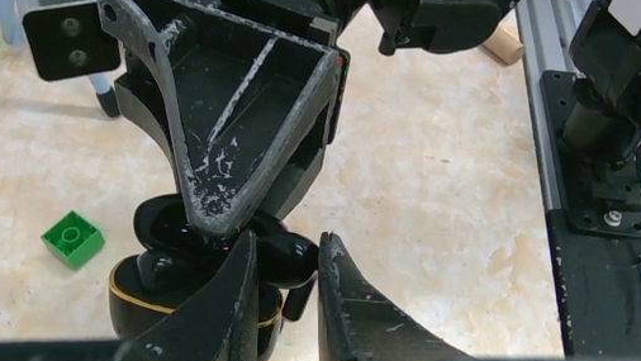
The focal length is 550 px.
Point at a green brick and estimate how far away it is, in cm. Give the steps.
Pixel: (71, 240)
Edges: (57, 223), (90, 256)
Size in the image = √((90 - 57)² + (256 - 223)²) = 47 px
Physical size ≈ 3.8 cm
Distance from the camera = focal length × physical size / size in the image = 550 × 3.8 / 47 = 44.5 cm
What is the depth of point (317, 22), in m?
0.20
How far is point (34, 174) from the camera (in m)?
0.48
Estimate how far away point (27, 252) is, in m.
0.43
